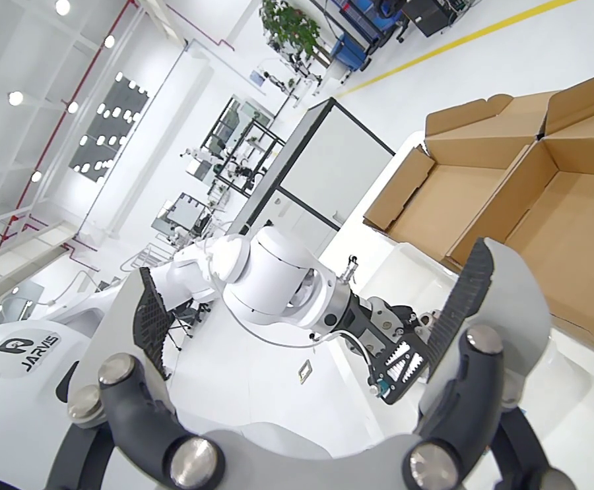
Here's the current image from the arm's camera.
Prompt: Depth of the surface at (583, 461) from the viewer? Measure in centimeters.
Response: Roughly 25.0 centimeters.

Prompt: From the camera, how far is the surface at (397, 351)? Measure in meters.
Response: Roughly 0.301 meters.

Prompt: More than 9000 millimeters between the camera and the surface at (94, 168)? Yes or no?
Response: No.

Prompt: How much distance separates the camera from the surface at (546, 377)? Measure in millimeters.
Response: Roughly 313 millimeters.

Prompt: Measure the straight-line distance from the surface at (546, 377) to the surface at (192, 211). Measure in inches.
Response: Roughly 221.4 inches.

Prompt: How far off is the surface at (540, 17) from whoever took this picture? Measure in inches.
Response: Roughly 76.3 inches.

